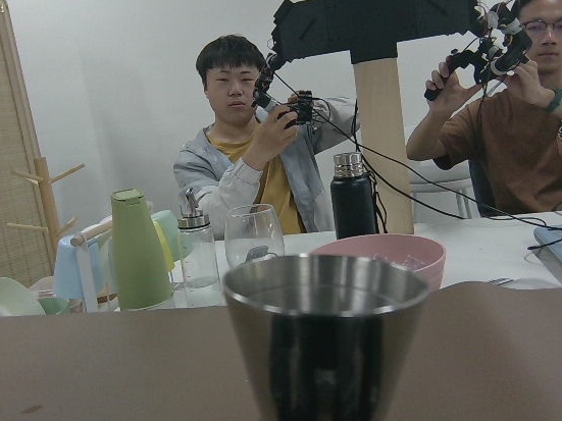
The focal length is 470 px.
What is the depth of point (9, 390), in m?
0.413
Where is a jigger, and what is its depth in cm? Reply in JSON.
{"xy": [310, 359], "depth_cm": 18.9}
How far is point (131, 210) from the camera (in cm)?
60.3
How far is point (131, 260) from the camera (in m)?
0.607
